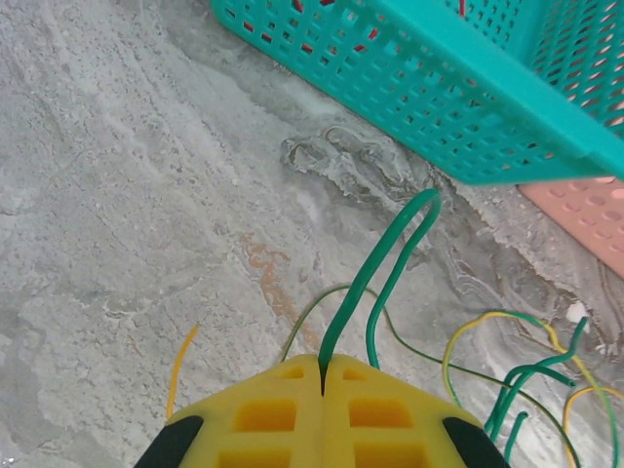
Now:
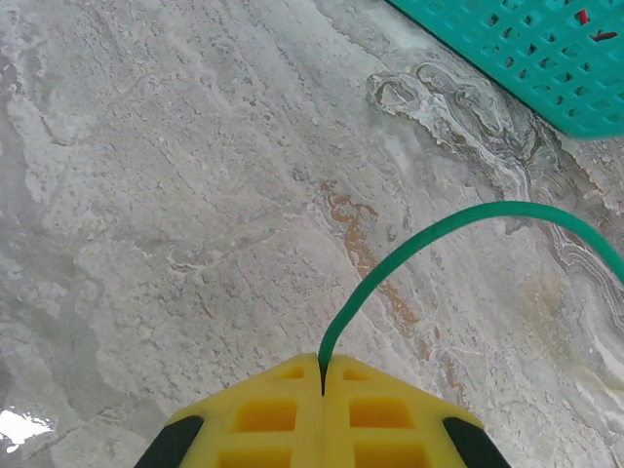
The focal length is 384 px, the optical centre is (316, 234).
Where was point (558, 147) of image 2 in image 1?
[453, 192]
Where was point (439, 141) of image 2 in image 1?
[346, 193]
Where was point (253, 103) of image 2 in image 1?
[179, 170]
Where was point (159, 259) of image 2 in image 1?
[95, 309]
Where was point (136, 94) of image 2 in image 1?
[75, 167]
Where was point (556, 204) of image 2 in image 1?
[451, 241]
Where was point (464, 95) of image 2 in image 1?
[369, 152]
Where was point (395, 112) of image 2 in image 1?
[306, 170]
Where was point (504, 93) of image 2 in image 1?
[404, 148]
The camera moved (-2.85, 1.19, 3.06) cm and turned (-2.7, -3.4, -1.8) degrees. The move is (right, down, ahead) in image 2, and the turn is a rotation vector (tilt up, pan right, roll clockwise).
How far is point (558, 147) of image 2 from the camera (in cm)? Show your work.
Same point in image 1: (453, 192)
Lens distortion: small
Corrected for the turn = (453, 192) rotated by (2.7, 3.4, 1.8) degrees = (482, 177)
Parallax in x = 482 - 558 = -76 px
Pixels from centre = 482 - 316 = 166 px
Depth = (focal length * move right - pixels from centre * move ahead) / parallax = (384 * (-2.85) - 166 * 3.06) / (-76) = (-1094.4 - 507.96) / (-76) = -1602.36 / (-76) = 21.1 cm
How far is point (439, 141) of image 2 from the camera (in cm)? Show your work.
Same point in image 1: (346, 193)
Lens distortion: small
Corrected for the turn = (346, 193) rotated by (2.7, 3.4, 1.8) degrees = (371, 176)
Parallax in x = 371 - 439 = -68 px
Pixels from centre = 371 - 316 = 55 px
Depth = (focal length * move right - pixels from centre * move ahead) / parallax = (384 * (-2.85) - 55 * 3.06) / (-68) = (-1094.4 - 168.3) / (-68) = -1262.7 / (-68) = 18.6 cm
